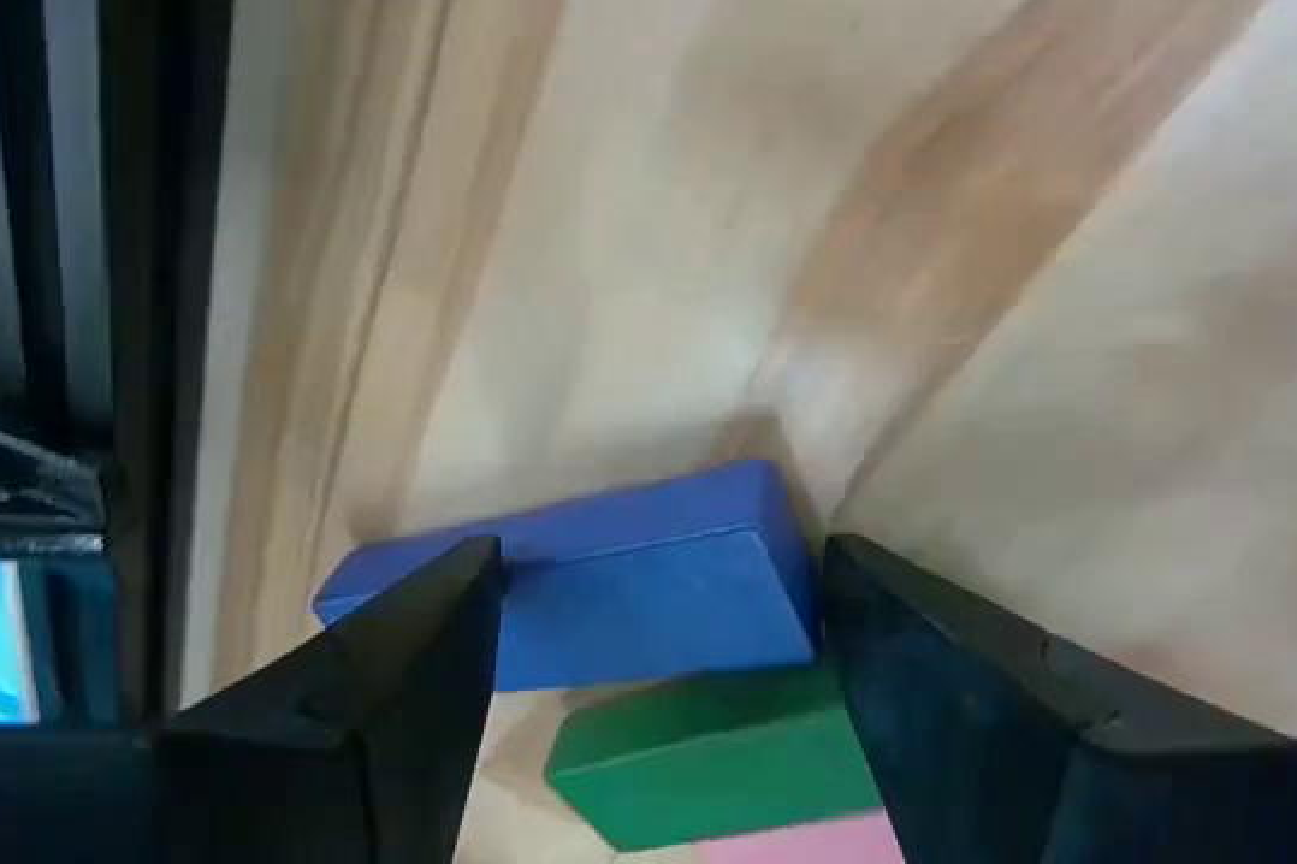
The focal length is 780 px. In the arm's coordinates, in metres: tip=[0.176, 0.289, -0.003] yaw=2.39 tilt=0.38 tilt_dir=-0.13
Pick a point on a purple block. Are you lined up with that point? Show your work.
Purple block: pixel (595, 588)
Where the gripper would land: (671, 574)
Offset right in the image ≈ -0.008 m
Offset up in the image ≈ 0.002 m
Image right, in the arm's axes = (cos(yaw), sin(yaw)) = (cos(2.39), sin(2.39)) = (-0.731, 0.683)
Image up, in the arm's axes = (-sin(yaw), cos(yaw)) = (-0.683, -0.731)
Move = offset right × image right + offset up × image up = -0.008 × (-0.731, 0.683) + 0.002 × (-0.683, -0.731) = (0.004, -0.007) m
New position = tip + move = (0.176, 0.289) + (0.004, -0.007) = (0.180, 0.282) m
Length of the move = √(0.004² + (-0.007)²) = 0.008 m
Lined up (within 0.02 m)? 0.008 < 0.02, so yes
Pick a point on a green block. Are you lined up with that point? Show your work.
Green block: pixel (715, 756)
Where the gripper would land: (671, 574)
Offset right in the image ≈ 0.010 m
Offset up in the image ≈ -0.024 m
Image right, in the arm's axes = (cos(yaw), sin(yaw)) = (cos(2.39), sin(2.39)) = (-0.731, 0.683)
Image up, in the arm's axes = (-sin(yaw), cos(yaw)) = (-0.683, -0.731)
Move = offset right × image right + offset up × image up = 0.010 × (-0.731, 0.683) + (-0.024) × (-0.683, -0.731) = (0.009, 0.024) m
New position = tip + move = (0.176, 0.289) + (0.009, 0.024) = (0.185, 0.313) m
Length of the move = √(0.009² + 0.024²) = 0.026 m
Lined up (within 0.02 m)? 0.026 ≥ 0.02, so no
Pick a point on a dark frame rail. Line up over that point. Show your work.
Dark frame rail: pixel (140, 359)
Where the gripper would land: (671, 574)
Offset right in the image ≈ -0.085 m
Offset up in the image ≈ 0.022 m
Image right, in the arm's axes = (cos(yaw), sin(yaw)) = (cos(2.39), sin(2.39)) = (-0.731, 0.683)
Image up, in the arm's axes = (-sin(yaw), cos(yaw)) = (-0.683, -0.731)
Move = offset right × image right + offset up × image up = -0.085 × (-0.731, 0.683) + 0.022 × (-0.683, -0.731) = (0.047, -0.074) m
New position = tip + move = (0.176, 0.289) + (0.047, -0.074) = (0.223, 0.215) m
Length of the move = √(0.047² + (-0.074)²) = 0.088 m
Lined up already (within 0.02 m)? 0.088 ≥ 0.02, so no
